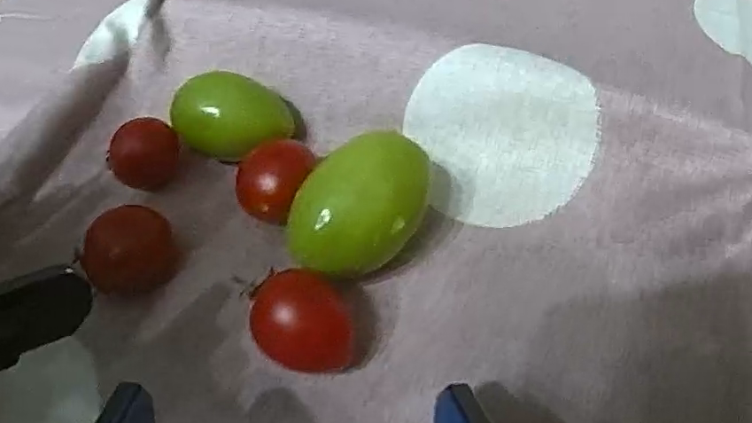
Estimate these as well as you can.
Which of the large green fruit seen at (359,207) or the red tomato seen at (299,322) leaves more empty space between itself and the bottom of the image?
The large green fruit
If y coordinates were measured upward from the bottom edge of the photo, which of the large green fruit seen at (359,207) or the red tomato seen at (299,322) would have the smaller y?
The red tomato
